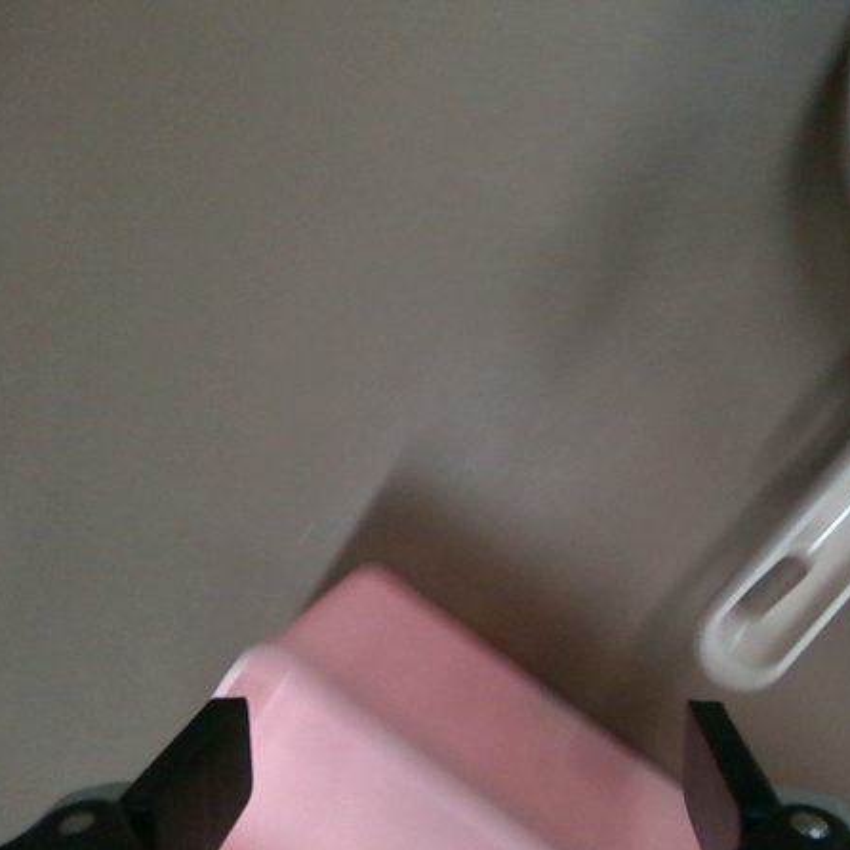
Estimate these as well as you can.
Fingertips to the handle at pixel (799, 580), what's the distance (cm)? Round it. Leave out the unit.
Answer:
20
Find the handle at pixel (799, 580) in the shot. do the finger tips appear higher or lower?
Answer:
lower
